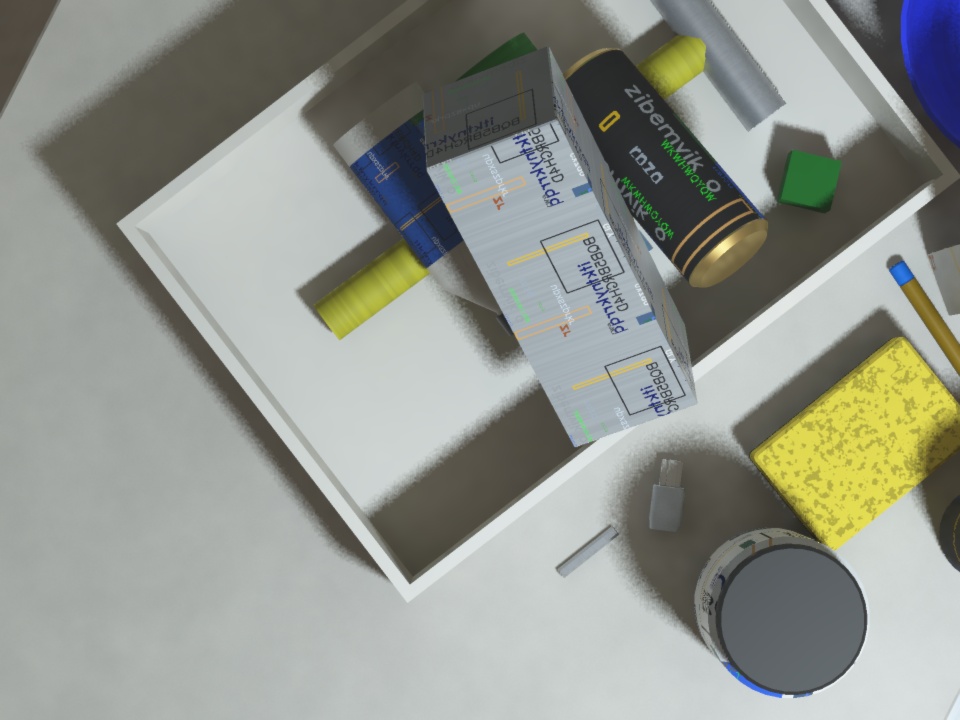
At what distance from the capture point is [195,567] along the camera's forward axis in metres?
1.74

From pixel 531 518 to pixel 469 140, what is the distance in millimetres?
289

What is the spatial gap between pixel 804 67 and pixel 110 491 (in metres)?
0.46

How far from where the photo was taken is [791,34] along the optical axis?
5.692 ft

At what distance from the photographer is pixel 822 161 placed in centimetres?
170.6

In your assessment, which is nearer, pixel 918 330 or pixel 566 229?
pixel 566 229

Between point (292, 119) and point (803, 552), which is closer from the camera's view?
point (803, 552)

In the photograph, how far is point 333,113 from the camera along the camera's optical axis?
173.5cm

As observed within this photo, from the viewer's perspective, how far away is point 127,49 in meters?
1.74

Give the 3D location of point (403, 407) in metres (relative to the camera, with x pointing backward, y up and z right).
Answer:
(-1.733, -0.027, -0.043)

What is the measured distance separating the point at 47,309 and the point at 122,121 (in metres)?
0.12

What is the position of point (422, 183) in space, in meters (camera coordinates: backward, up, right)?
(-1.653, 0.096, -0.031)

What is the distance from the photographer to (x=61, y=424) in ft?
5.70

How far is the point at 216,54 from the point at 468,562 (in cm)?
32.2

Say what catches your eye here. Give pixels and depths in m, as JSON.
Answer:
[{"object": "sponge", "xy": [862, 443], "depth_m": 1.699}, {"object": "block", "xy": [809, 181], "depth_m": 1.706}]

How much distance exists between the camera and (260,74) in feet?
5.70

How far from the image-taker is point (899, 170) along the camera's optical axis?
1734mm
